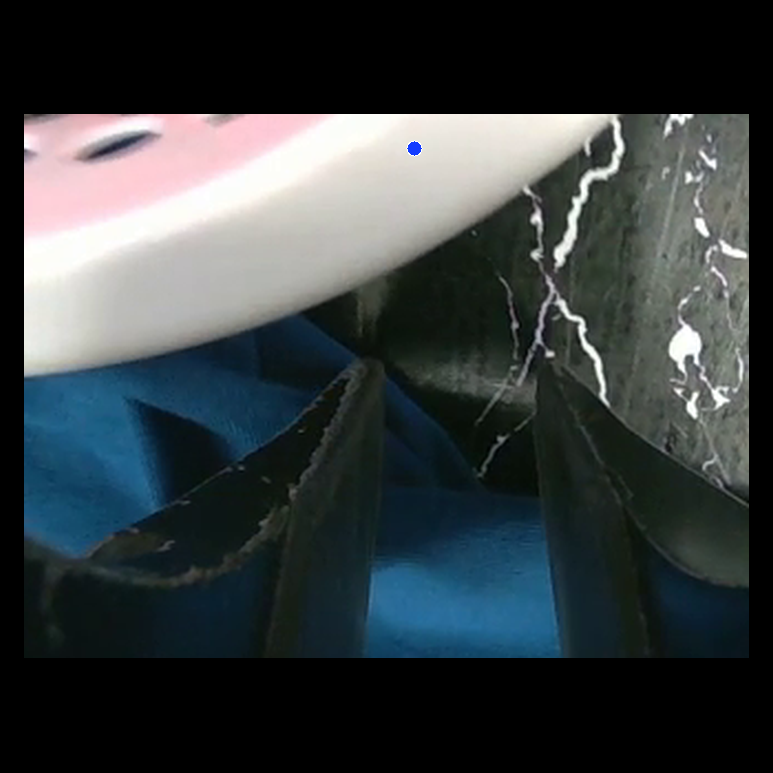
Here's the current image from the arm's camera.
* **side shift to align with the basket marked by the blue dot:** Left by 2 mm
